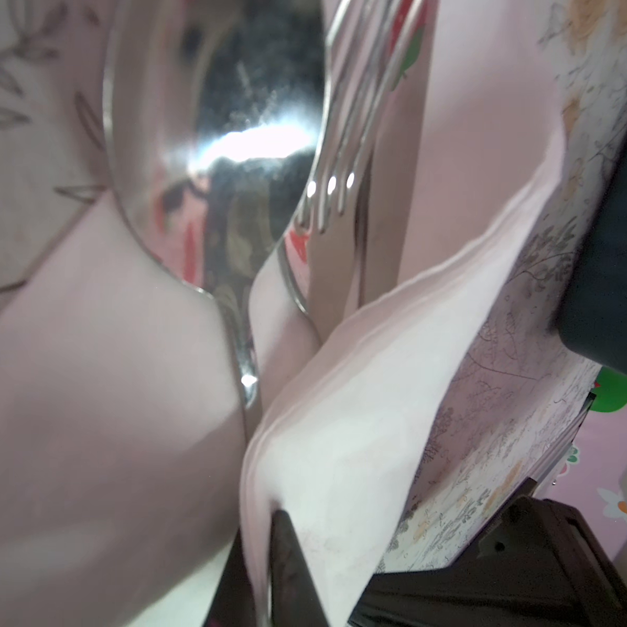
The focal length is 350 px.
Is the gripper to the left of the fork seen at (357, 106) in the image?

yes

How should I move — left/right, up/down — so the gripper aims at the shiny spoon seen at (214, 106)? Tell me briefly.

0.008 m to the left and 0.092 m up, roughly.

Along the approach axis, how far is the fork seen at (357, 106) ahead of the jaws? Tell me briefly.

0.022 m or so.

